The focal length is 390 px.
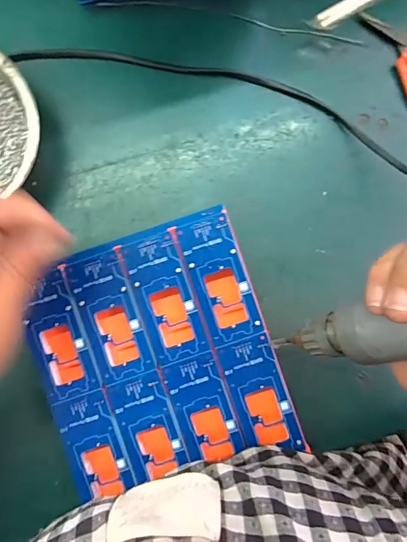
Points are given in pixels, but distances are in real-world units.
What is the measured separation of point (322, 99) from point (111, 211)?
0.598ft

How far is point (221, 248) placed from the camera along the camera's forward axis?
28.1 centimetres

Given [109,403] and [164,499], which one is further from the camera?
[109,403]

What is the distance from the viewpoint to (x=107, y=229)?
0.299 m

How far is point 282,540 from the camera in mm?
187

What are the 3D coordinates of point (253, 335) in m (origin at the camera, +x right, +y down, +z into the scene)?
(0.036, 0.046, 0.282)

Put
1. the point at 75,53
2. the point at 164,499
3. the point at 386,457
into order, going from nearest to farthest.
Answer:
the point at 164,499, the point at 75,53, the point at 386,457

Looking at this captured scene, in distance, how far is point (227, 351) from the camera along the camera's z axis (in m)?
0.281

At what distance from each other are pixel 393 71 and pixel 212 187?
0.539 ft

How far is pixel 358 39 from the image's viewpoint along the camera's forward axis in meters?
0.300

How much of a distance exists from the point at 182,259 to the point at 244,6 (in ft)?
0.655

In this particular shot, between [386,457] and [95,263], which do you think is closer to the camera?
[95,263]

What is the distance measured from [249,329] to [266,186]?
111 mm

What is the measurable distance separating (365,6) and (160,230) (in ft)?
0.747

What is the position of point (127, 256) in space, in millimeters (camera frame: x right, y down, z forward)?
(-54, -10, 279)

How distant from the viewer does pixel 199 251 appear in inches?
11.04

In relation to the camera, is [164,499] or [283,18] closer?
[164,499]

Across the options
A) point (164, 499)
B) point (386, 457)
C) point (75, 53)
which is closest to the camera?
point (164, 499)

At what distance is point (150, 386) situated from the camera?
11.02 inches

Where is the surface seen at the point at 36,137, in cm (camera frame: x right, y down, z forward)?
(-11.2, -8.9, 26.3)

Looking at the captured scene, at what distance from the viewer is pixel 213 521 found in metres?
0.196

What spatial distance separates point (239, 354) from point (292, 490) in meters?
0.093

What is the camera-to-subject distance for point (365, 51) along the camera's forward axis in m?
0.301
